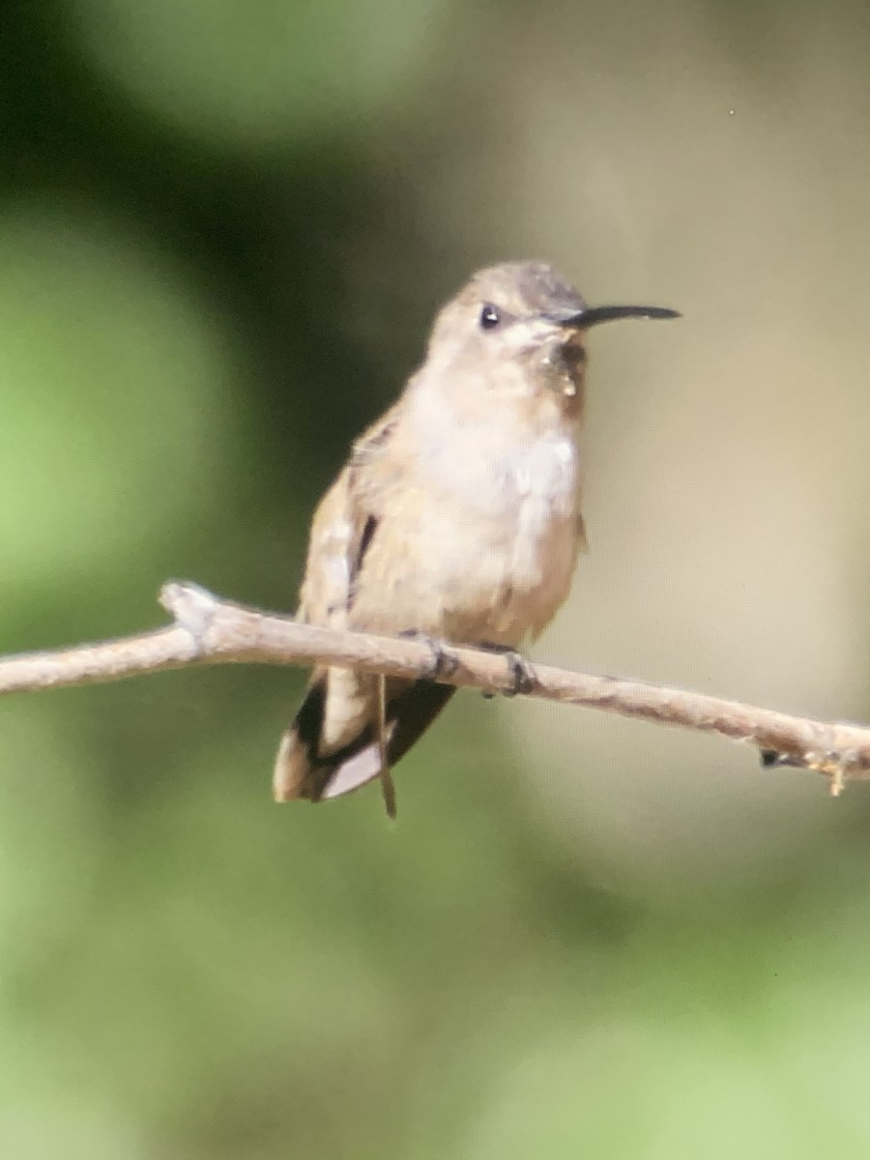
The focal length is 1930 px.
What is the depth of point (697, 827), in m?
0.278
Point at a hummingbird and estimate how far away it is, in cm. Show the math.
Position in the image: (450, 516)
Edges: (315, 799), (557, 275)
Span in the image = sqrt((557 - 315)**2 + (799 - 275)**2) = 577 px
Physical span ~ 7.6 cm
Distance = focal length * physical span / span in the image = 1930 * 7.6 / 577 = 25.4 cm
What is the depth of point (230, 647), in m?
0.214
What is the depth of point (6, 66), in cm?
25.4
